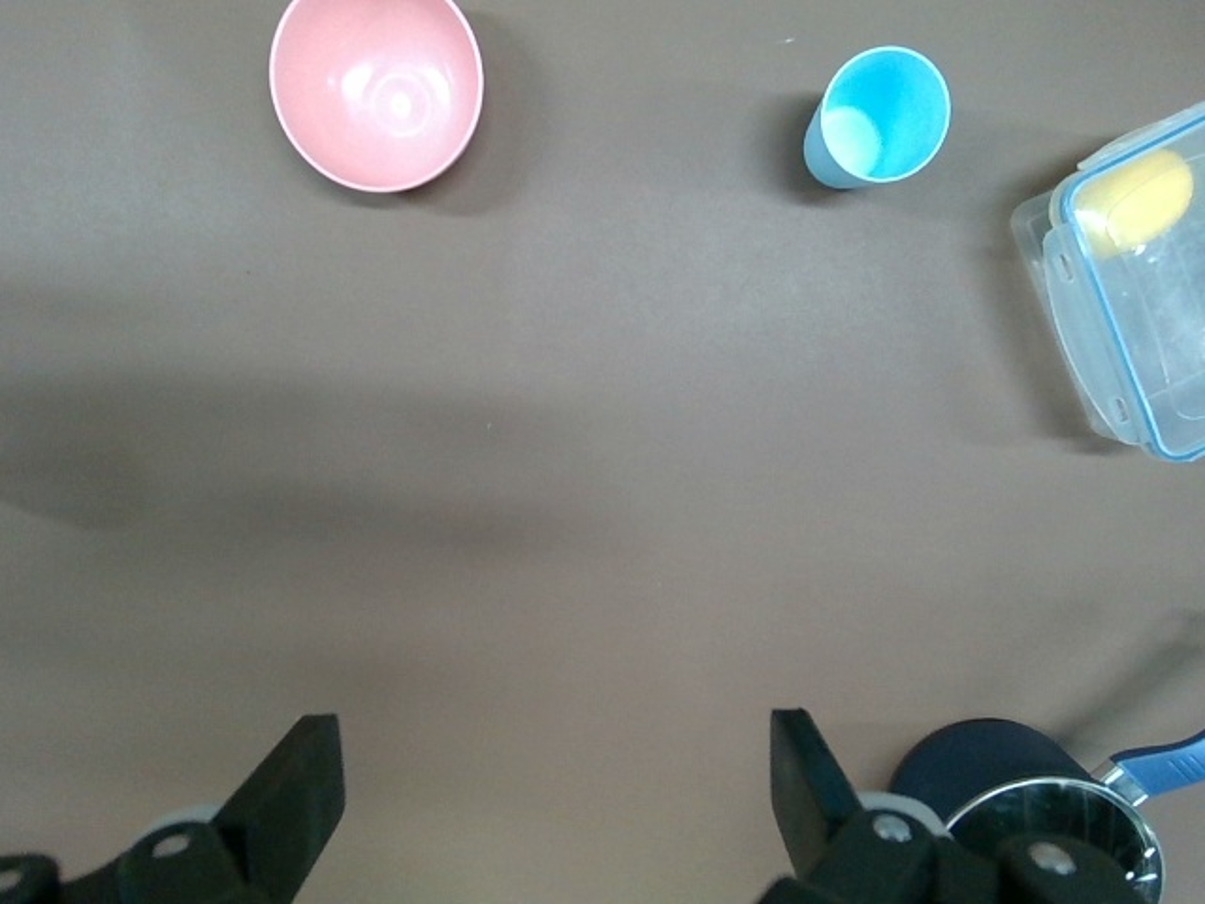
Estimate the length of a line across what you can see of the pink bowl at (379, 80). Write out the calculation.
True span ≈ 13.2 cm
Edge pixels: (272, 96), (482, 96)
Span in the image = 482 - 272 = 210 px
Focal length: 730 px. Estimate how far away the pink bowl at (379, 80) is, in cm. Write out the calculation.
Depth = focal length × true span / span in the image = 730 × 13.2 / 210 = 45.9 cm
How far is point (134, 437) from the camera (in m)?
0.55
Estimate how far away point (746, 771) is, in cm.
60.0
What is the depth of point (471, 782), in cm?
60.3
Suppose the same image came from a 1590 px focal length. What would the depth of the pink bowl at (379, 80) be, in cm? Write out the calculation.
Depth = focal length × true span / span in the image = 1590 × 13.2 / 210 = 99.9 cm
